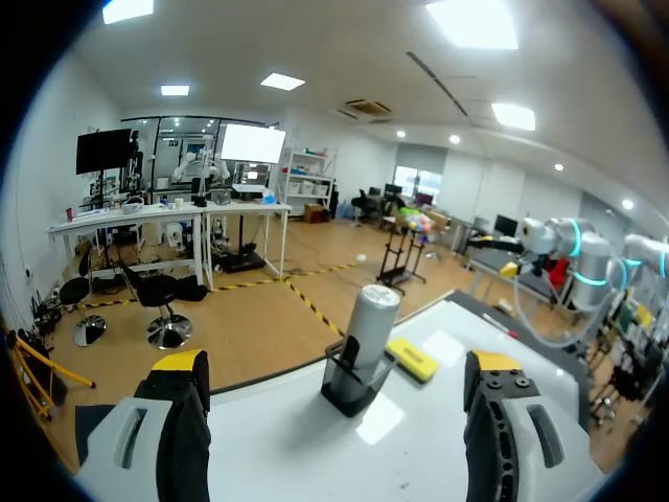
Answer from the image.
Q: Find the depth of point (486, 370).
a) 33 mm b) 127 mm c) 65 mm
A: c)
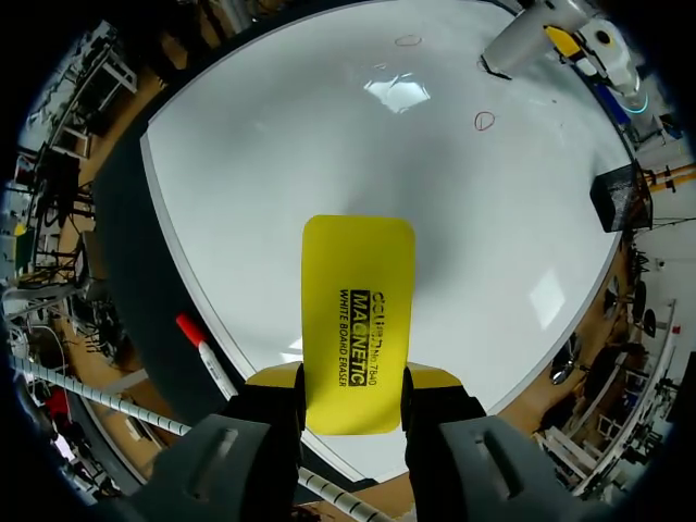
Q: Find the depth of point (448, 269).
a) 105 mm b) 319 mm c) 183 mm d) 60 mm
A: c)
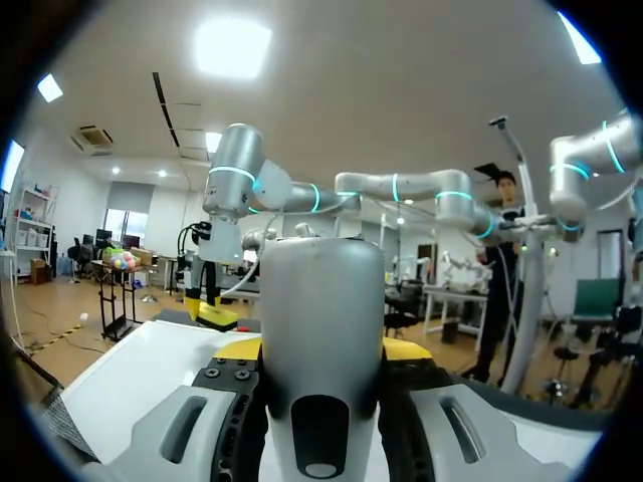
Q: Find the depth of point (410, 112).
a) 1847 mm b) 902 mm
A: a)
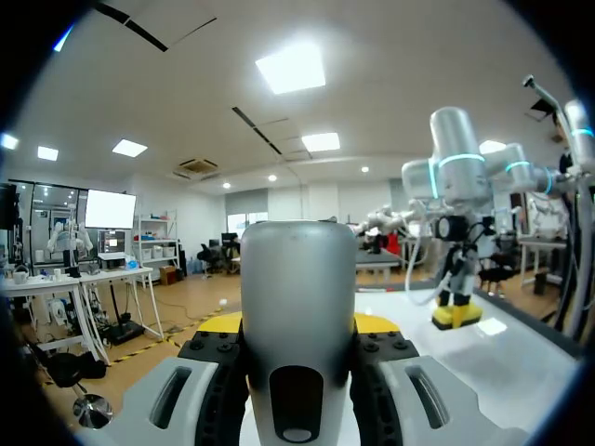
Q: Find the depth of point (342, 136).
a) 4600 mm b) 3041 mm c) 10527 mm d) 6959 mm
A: b)
